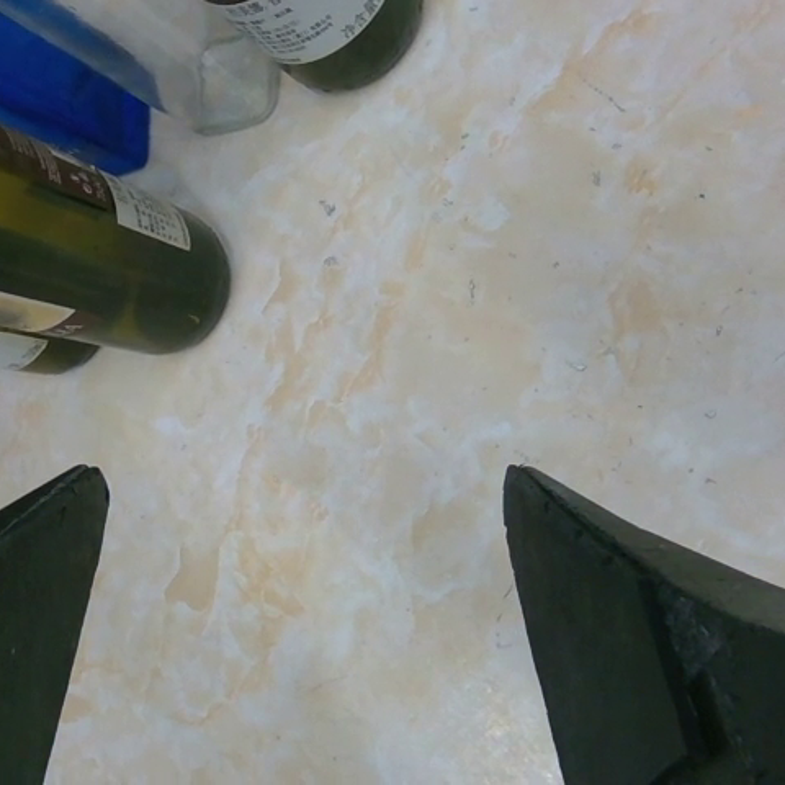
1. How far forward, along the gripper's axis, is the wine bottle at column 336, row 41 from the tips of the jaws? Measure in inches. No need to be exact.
Approx. 8 in.
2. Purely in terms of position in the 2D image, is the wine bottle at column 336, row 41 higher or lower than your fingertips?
Higher.
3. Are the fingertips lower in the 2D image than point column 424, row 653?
No.
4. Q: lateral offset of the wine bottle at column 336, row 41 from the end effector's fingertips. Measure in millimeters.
13 mm to the right.
